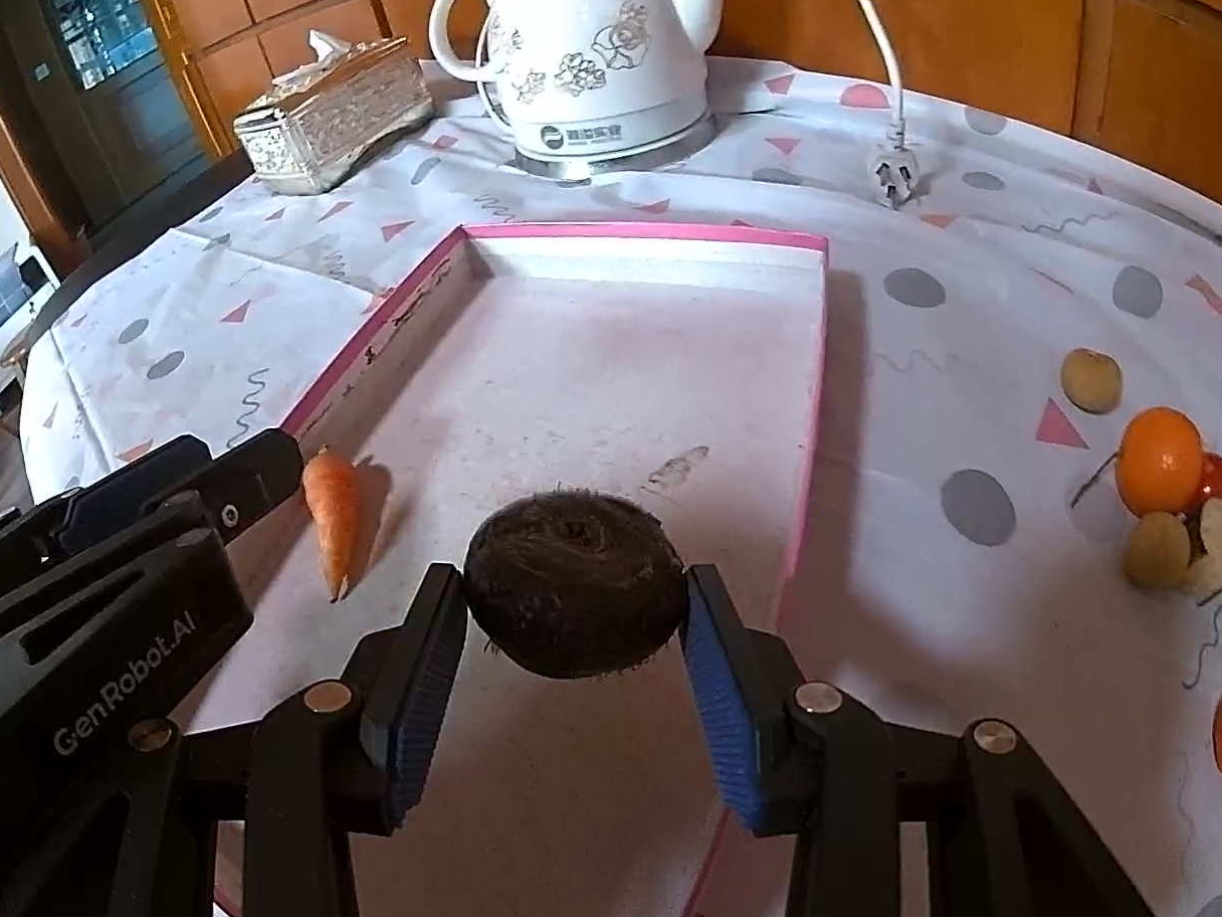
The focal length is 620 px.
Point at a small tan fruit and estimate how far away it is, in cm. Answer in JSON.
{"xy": [1088, 376], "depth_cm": 18.1}
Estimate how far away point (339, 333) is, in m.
0.326
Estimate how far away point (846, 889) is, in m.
0.043
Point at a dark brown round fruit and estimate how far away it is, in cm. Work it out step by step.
Pixel: (575, 580)
Edges: (467, 604), (681, 563)
Size in the image = sqrt((681 - 467)^2 + (604 - 563)^2) = 218 px
True size: about 3.9 cm
Distance = focal length * true size / size in the image = 620 * 3.9 / 218 = 11.1 cm
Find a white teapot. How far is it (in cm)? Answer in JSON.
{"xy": [597, 35], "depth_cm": 32.7}
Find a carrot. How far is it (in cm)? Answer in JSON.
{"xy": [330, 476], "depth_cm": 21.6}
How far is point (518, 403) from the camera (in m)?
0.249
